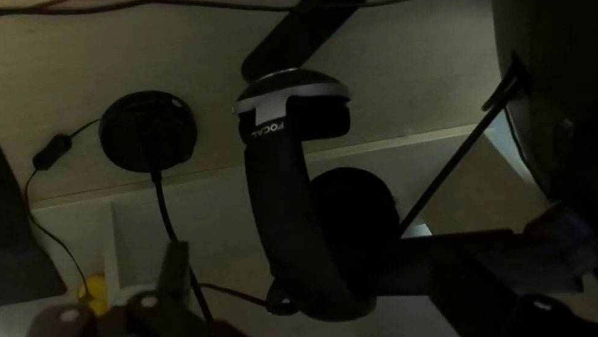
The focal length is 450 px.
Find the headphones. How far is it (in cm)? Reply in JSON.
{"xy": [329, 259], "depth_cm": 31.6}
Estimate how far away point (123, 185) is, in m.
0.624
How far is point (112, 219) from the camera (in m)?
0.620
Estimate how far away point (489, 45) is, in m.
0.575
